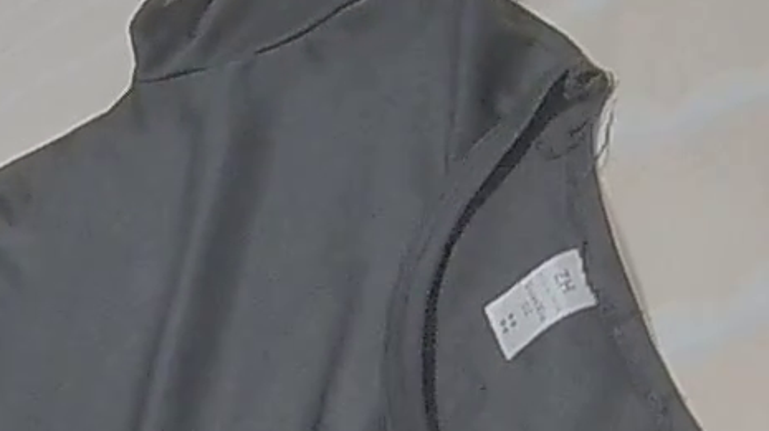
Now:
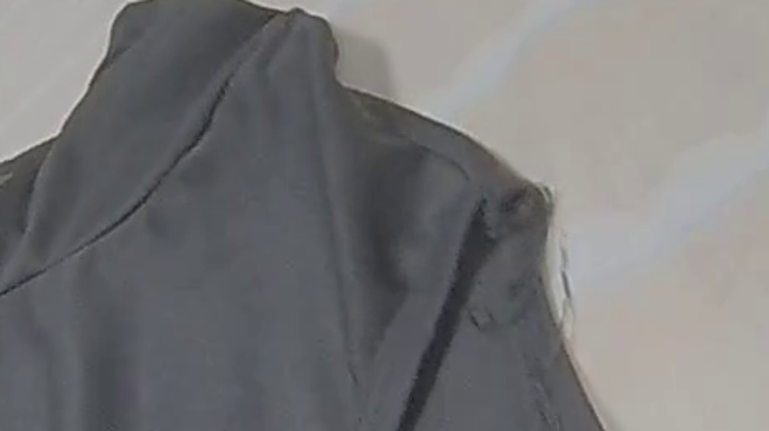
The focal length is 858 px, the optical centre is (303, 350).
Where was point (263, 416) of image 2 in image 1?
[371, 187]
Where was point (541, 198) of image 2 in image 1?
[605, 80]
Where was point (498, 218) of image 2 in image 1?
[574, 86]
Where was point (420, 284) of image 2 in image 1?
[508, 118]
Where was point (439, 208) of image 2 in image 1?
[534, 75]
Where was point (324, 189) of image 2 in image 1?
[456, 46]
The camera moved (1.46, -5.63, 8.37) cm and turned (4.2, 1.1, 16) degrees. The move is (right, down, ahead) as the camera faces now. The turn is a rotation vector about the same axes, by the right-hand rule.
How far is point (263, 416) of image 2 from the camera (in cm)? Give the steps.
Same point in image 1: (371, 187)
Lens distortion: small
Without the rotation = (371, 187) rotated by (-4.2, -1.1, -16) degrees = (316, 241)
Shift in y = 241 - 416 = -175 px
Pixels from centre = 241 - 350 = -109 px
Depth = (focal length * move down - pixels from centre * move ahead) / shift = (858 * (-5.63) - (-109) * 8.37) / (-175) = (-4830.54 - (-912.33)) / (-175) = -3918.21 / (-175) = 22.4 cm
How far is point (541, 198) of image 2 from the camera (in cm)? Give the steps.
Same point in image 1: (605, 80)
Lens distortion: too large to triangulate
Depth ≈ 19.2 cm
